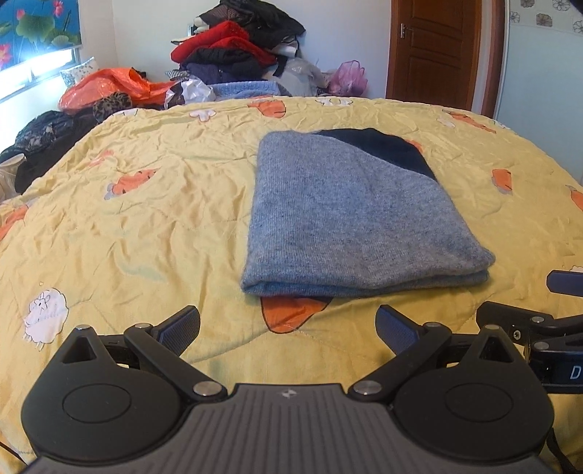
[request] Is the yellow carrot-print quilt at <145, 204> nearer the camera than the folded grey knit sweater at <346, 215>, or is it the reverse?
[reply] the folded grey knit sweater
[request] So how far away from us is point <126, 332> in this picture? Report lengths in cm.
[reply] about 8.4 cm
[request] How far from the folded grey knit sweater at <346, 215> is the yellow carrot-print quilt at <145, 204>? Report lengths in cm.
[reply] about 23.2 cm
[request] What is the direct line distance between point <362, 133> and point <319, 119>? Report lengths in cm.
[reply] about 22.2 cm
